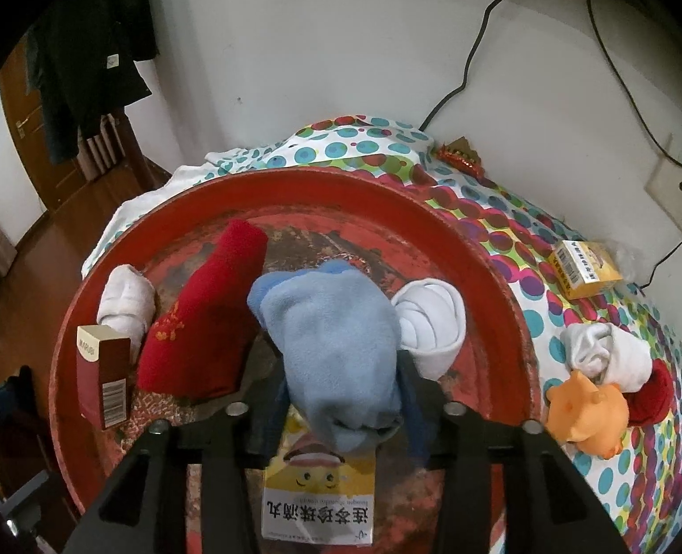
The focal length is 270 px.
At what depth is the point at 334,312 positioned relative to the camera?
105mm

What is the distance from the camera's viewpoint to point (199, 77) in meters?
0.527

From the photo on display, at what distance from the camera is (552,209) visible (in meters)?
0.259

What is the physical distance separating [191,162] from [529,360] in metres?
1.169

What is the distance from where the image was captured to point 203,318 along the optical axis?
4.84 inches

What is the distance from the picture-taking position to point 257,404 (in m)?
0.080

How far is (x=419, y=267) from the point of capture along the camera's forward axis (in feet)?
0.670

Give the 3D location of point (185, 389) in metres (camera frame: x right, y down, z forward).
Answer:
(-0.084, 0.059, 0.120)

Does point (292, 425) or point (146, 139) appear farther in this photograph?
point (146, 139)

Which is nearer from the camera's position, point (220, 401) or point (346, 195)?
point (220, 401)

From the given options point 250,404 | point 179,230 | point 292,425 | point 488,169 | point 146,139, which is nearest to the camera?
point 250,404

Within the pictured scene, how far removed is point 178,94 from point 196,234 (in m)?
0.833

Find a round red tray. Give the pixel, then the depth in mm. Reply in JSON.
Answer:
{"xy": [482, 289], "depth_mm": 164}

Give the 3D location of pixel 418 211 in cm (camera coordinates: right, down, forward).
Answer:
(5.8, -4.9, 19.6)

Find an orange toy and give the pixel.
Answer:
(585, 412)

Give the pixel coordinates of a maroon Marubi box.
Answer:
[102, 377]

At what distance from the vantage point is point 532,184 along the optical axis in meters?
0.261

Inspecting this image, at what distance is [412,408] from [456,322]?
0.206 feet

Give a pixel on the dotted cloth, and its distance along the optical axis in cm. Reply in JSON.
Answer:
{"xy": [514, 217], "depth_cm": 25.1}

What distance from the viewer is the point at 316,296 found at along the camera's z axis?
110 millimetres

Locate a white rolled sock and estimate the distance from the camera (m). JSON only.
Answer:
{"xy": [124, 301], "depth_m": 0.144}

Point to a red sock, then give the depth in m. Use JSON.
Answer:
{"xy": [199, 332], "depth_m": 0.122}

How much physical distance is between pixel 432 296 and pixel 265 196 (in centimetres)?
17.0
